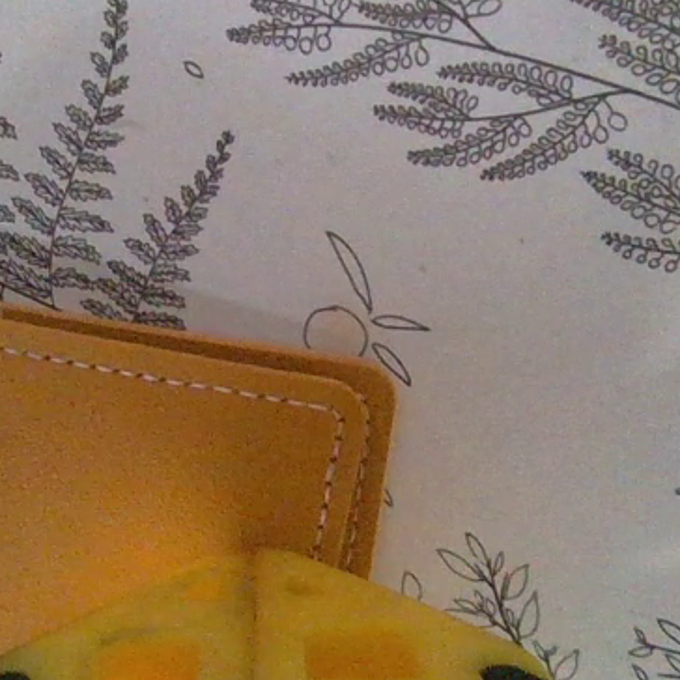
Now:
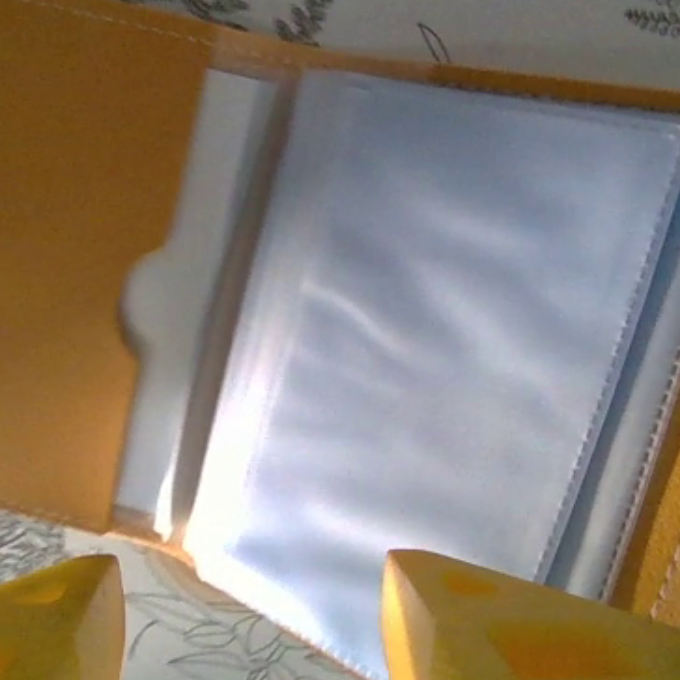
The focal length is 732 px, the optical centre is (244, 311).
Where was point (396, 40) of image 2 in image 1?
[298, 250]
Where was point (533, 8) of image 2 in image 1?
[477, 221]
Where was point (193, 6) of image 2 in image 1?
[43, 189]
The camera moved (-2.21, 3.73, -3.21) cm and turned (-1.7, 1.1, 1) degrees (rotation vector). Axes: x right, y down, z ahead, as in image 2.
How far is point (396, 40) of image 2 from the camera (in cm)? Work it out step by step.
Same point in image 1: (298, 250)
Lens distortion: small
With the camera's turn undone = (298, 250) rotated by (1.7, -1.1, -1) degrees = (283, 227)
Disparity in y = 227 - 40 = 187 px
Pixels from centre = 227 - 311 = -84 px
Depth = (focal length * move down - pixels from centre * move ahead) / disparity = (732 * 3.73 - (-84) * (-3.21)) / 187 = (2730.36 - 269.64) / 187 = 2460.72 / 187 = 13.2 cm
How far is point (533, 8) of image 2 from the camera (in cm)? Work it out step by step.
Same point in image 1: (477, 221)
Lens distortion: small
With the camera's turn undone = (477, 221) rotated by (1.7, -1.1, -1) degrees = (461, 196)
Disparity in y = 196 - 8 = 188 px
Pixels from centre = 196 - 311 = -115 px
Depth = (focal length * move down - pixels from centre * move ahead) / disparity = (732 * 3.73 - (-115) * (-3.21)) / 188 = (2730.36 - 369.15) / 188 = 2361.21 / 188 = 12.6 cm
